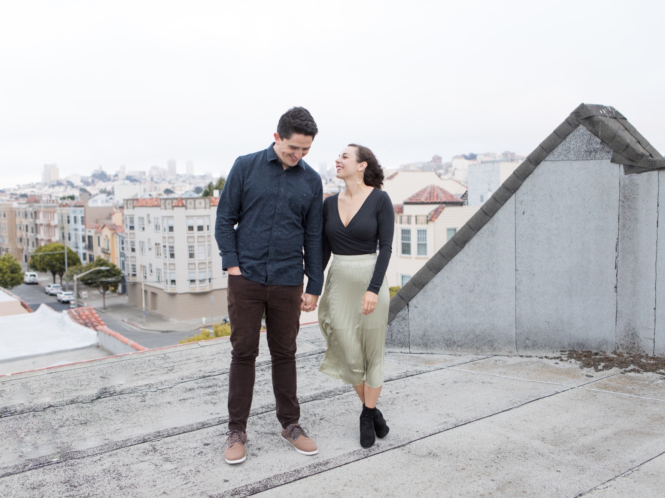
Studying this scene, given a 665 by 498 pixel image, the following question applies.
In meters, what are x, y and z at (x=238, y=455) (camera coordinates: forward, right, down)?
(2.92, -0.49, 1.07)

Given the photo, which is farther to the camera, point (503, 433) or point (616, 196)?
point (616, 196)

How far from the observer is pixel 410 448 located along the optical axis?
3057 millimetres

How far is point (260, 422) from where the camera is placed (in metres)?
3.52

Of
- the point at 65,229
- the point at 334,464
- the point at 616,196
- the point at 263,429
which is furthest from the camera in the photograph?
the point at 65,229

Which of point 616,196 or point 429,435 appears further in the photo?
point 616,196

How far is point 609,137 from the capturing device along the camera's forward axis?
14.4 feet

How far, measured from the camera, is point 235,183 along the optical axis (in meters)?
3.03

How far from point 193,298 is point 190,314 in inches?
46.6

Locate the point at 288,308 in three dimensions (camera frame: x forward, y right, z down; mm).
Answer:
(3103, -239, 325)

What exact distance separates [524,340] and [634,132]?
1940 millimetres

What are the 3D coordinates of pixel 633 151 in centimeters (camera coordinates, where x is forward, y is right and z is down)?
(426, 226, -73)

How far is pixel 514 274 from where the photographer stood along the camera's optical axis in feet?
15.9

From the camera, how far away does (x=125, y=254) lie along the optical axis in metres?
47.0

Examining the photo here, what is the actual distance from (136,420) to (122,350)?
4933mm

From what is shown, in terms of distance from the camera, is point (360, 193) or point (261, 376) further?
point (261, 376)

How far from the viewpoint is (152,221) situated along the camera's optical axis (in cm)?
4314

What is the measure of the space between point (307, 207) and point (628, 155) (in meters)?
2.70

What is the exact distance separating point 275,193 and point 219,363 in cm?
241

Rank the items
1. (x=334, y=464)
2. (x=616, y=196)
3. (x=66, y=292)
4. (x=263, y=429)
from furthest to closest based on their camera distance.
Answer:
(x=66, y=292)
(x=616, y=196)
(x=263, y=429)
(x=334, y=464)

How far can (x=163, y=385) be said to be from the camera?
4287 millimetres

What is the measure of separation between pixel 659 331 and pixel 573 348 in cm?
66

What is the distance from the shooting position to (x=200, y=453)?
306cm
